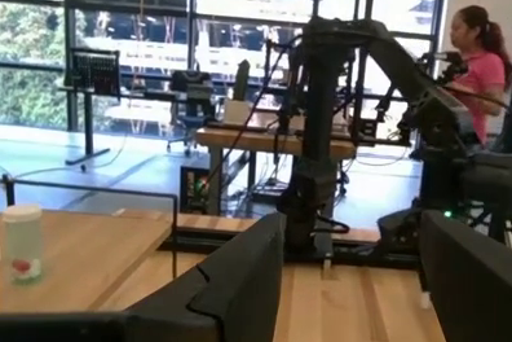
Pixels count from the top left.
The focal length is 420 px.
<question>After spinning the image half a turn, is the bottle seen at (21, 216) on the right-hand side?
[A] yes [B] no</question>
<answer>[A] yes</answer>
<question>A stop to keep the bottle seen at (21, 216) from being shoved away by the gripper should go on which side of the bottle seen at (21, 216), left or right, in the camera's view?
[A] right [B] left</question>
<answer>[B] left</answer>
